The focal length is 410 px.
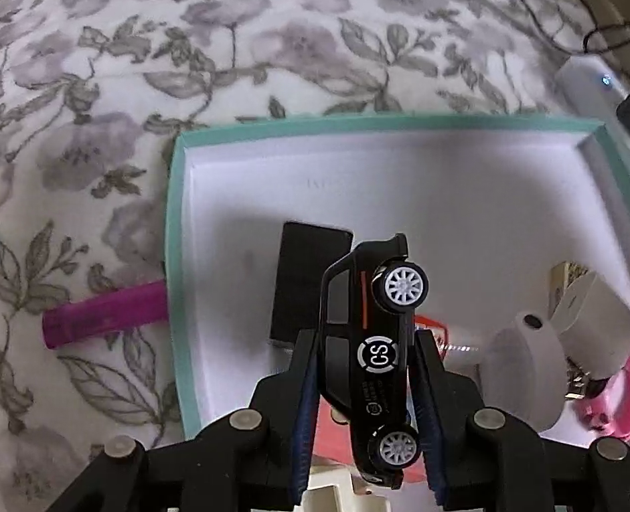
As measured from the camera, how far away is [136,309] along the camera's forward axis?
0.185 metres

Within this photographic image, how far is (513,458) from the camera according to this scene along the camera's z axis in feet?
0.201

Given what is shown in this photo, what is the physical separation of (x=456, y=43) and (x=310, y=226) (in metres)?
0.221

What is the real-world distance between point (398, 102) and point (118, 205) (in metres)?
0.185

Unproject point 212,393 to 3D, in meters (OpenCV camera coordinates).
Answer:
(-0.049, 0.065, 0.183)

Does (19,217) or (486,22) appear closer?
(19,217)

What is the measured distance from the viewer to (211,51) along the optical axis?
0.256 meters

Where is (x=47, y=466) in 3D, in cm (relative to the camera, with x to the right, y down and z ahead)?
(-14.3, 11.0, 16.1)

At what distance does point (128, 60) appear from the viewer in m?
0.248

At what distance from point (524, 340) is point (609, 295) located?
2.40 inches

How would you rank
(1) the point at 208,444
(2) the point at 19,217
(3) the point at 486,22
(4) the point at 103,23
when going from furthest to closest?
(3) the point at 486,22, (4) the point at 103,23, (2) the point at 19,217, (1) the point at 208,444

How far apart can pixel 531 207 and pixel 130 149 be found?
0.251 m

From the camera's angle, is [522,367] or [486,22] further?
[486,22]

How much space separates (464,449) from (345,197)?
0.169 meters

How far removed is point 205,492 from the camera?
0.059 metres

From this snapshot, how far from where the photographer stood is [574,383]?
0.589ft

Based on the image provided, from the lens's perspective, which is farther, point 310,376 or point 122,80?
point 122,80

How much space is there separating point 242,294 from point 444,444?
0.144 meters

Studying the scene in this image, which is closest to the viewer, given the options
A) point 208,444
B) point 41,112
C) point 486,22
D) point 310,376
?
point 208,444

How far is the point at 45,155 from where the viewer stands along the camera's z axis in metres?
0.220

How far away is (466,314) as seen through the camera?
0.206 meters

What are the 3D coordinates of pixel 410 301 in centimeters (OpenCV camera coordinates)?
(2.4, 1.2, 10.3)

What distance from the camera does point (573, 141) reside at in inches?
9.92
